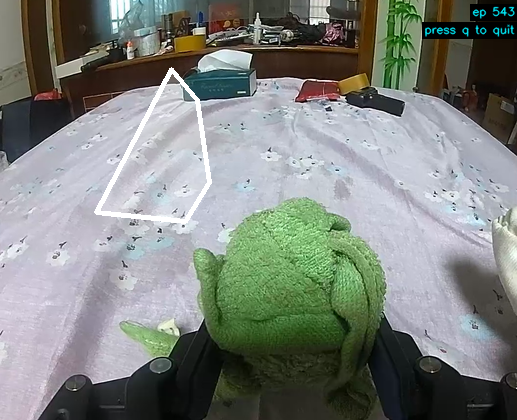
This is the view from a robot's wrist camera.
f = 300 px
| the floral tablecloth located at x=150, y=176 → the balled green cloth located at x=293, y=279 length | 245 mm |
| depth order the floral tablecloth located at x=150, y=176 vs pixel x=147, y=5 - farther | pixel x=147, y=5 |
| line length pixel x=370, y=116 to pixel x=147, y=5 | 1081 mm |
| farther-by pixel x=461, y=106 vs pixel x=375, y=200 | 3083 mm |
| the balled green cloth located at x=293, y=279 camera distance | 90 mm |
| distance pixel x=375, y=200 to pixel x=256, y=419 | 210 mm |
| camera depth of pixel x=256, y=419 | 117 mm |
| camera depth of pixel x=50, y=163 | 399 mm |
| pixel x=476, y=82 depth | 3331 mm |
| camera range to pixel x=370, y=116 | 479 mm |
